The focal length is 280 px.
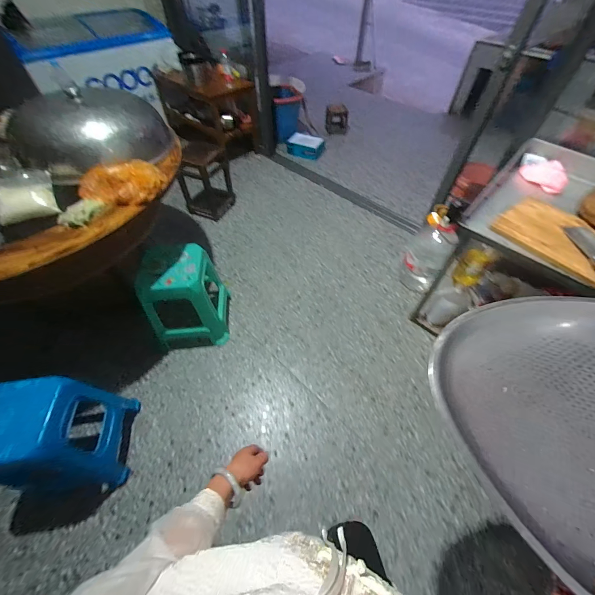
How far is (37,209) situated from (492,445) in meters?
1.337

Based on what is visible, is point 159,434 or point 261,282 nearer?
point 159,434

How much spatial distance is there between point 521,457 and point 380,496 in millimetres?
906

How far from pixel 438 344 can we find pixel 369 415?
3.215 ft

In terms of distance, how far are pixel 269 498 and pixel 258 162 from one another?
7.695 ft

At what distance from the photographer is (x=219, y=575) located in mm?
233

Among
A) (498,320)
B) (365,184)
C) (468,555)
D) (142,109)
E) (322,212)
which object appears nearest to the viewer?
(498,320)

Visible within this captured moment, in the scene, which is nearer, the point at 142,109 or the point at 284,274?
the point at 142,109

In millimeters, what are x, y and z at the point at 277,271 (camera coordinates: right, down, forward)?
(-125, -163, 1742)

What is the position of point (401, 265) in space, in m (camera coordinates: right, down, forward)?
(0.668, -0.204, 1.778)

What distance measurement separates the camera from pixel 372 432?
124.8 centimetres

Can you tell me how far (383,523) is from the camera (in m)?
1.073

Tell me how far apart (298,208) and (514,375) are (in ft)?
6.095

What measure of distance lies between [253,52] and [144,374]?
2.255 m

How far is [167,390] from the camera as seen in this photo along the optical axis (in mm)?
1314

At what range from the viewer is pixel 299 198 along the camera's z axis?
7.118 feet

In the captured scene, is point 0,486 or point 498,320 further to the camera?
point 0,486

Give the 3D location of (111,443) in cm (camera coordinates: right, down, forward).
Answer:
(-72.4, 56.7, 107.4)

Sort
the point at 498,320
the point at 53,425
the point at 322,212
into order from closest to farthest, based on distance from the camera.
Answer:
the point at 498,320 → the point at 53,425 → the point at 322,212

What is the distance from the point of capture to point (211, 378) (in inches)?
53.79

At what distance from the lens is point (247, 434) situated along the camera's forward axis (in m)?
1.234

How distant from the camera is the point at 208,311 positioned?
4.327 ft

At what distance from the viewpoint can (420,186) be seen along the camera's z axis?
2.231m
